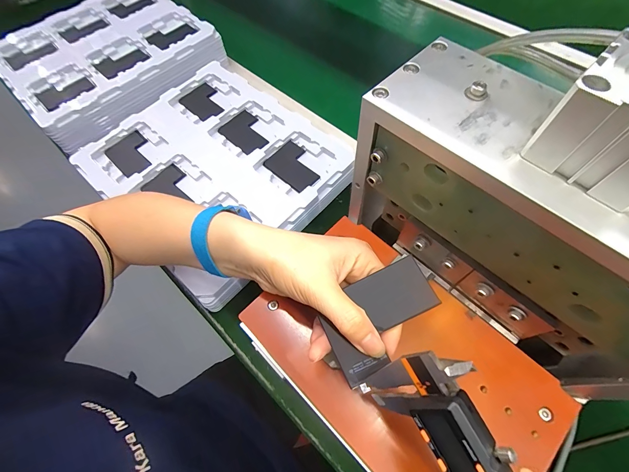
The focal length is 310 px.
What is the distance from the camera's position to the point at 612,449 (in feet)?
0.969

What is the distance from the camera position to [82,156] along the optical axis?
44.5 cm

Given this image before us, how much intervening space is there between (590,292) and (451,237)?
0.253ft

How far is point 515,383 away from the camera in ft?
0.750

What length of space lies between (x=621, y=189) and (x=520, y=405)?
17.0cm

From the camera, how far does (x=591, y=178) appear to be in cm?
13.9

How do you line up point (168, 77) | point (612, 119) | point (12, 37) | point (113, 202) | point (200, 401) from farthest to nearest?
point (12, 37) > point (168, 77) > point (200, 401) > point (113, 202) > point (612, 119)

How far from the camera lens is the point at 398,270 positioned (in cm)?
21.0

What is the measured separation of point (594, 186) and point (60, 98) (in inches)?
25.77

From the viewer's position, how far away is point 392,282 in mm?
209

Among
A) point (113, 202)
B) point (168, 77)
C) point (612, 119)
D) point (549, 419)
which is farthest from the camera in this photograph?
point (168, 77)

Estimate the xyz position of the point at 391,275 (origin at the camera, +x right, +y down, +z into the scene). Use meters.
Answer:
(0.053, 0.027, 0.210)

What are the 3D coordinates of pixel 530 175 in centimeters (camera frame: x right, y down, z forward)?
(10.8, -3.0, 15.2)

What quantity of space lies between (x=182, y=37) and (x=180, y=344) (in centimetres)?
67.8

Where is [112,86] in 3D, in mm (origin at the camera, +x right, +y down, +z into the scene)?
(-315, -233, 478)

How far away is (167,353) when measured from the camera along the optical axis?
772 mm

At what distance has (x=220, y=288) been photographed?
1.140 feet

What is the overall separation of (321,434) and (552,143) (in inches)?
12.51

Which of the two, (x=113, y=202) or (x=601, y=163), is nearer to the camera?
(x=601, y=163)

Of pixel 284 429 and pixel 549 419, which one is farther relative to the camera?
pixel 284 429

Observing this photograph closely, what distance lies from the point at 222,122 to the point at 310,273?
14.08 inches

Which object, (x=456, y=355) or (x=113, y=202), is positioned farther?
(x=113, y=202)

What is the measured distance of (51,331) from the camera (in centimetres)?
22.7
